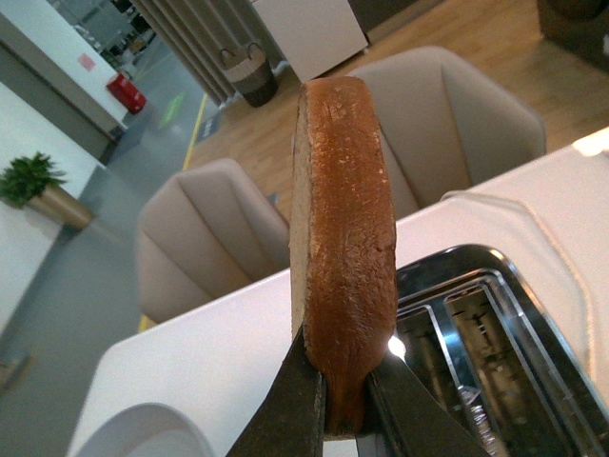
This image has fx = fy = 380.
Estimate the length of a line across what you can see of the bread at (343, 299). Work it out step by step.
Physical size ≈ 8.7 cm
Edges: (340, 77), (346, 434)
Size in the image = √((346 − 340)² + (434 − 77)²) = 357 px
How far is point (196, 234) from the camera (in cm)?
98.7
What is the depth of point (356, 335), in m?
0.074
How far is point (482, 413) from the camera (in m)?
0.279
